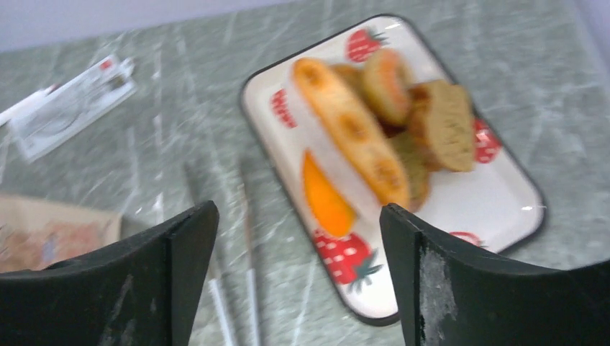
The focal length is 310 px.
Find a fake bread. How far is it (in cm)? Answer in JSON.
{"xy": [346, 118], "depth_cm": 32.0}
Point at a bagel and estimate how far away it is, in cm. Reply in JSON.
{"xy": [388, 78], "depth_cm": 36.0}
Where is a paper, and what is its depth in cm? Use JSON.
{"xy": [52, 231], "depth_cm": 29.4}
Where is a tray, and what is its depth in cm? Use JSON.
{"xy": [483, 205], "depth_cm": 37.4}
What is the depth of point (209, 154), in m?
0.418
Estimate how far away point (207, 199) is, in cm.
40.1
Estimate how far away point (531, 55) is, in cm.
43.3
